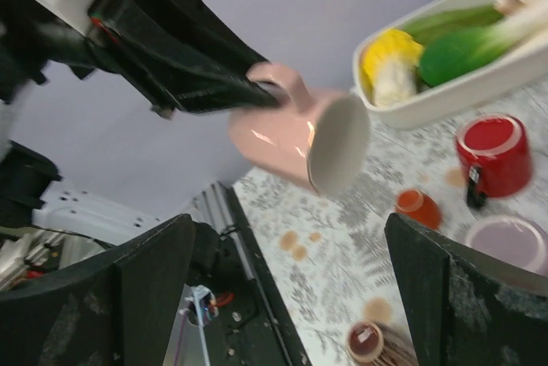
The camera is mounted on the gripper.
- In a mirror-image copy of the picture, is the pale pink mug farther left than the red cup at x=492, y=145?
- No.
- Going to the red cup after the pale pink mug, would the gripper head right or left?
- Right.
